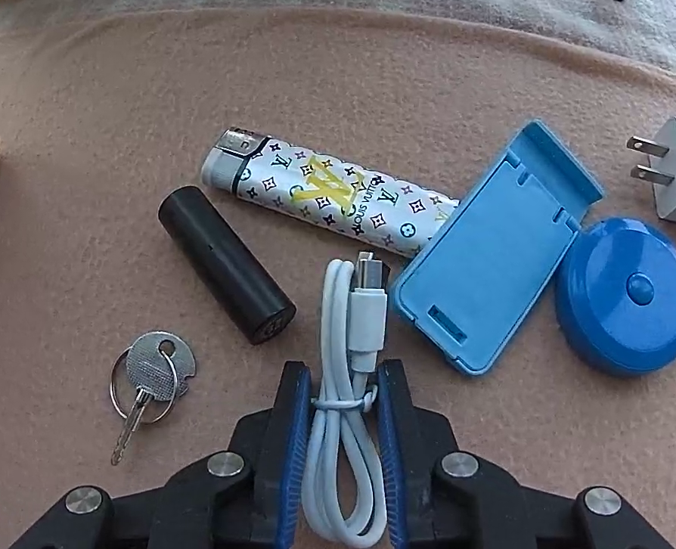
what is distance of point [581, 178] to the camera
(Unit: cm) 13.7
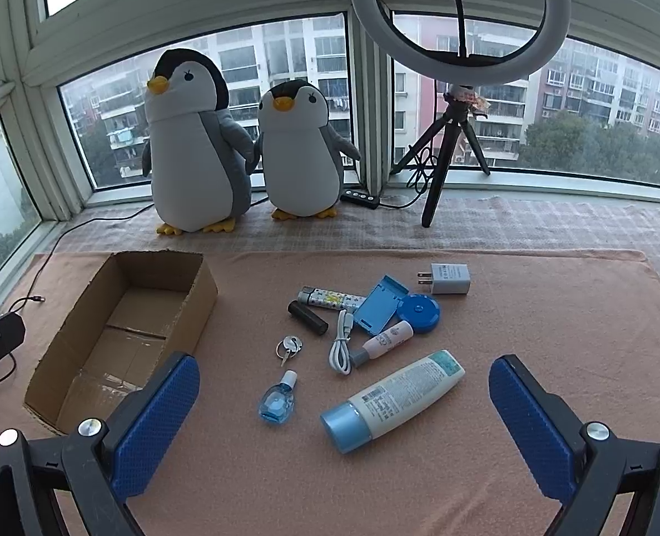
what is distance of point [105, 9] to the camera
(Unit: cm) 34.9
